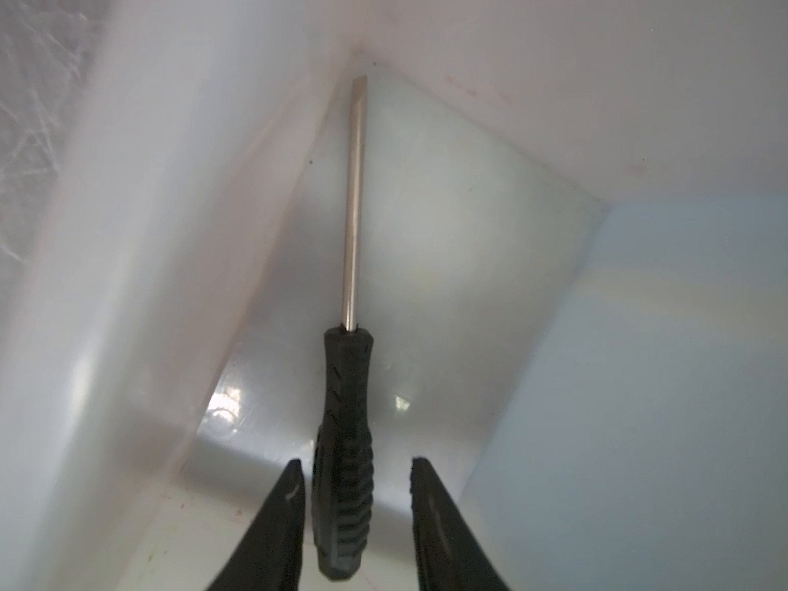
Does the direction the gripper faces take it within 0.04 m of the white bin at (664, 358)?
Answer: No
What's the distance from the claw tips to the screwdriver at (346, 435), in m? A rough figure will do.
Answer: 0.01
